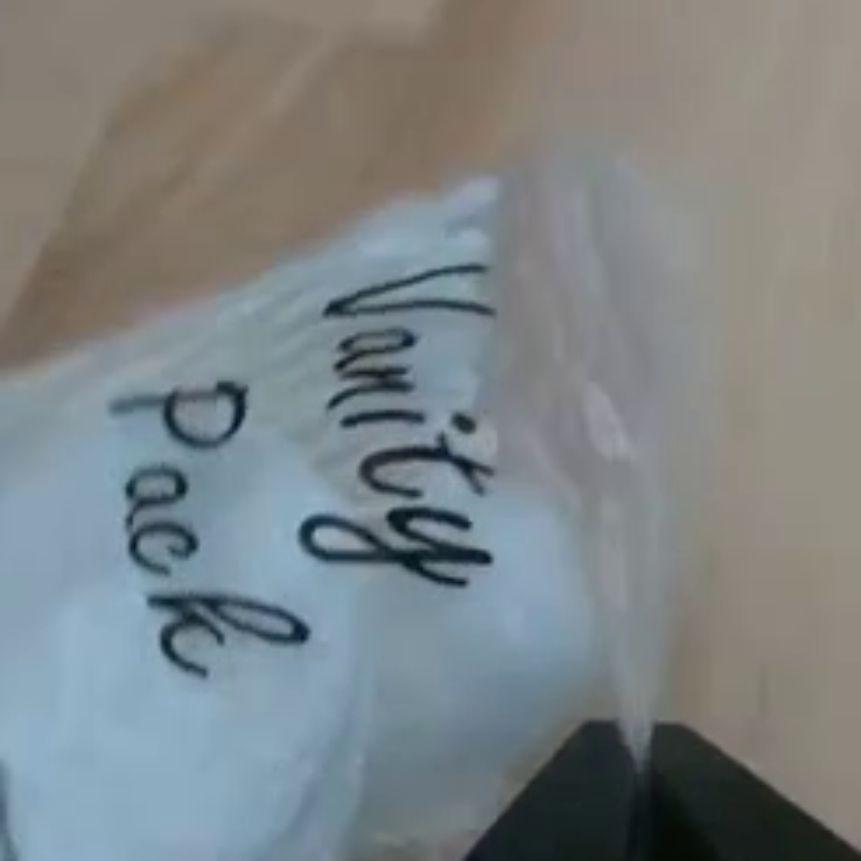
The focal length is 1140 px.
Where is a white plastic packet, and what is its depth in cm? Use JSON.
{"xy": [299, 516], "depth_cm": 12.1}
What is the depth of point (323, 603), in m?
0.118
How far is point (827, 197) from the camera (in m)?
0.161
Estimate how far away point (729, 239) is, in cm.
16.0
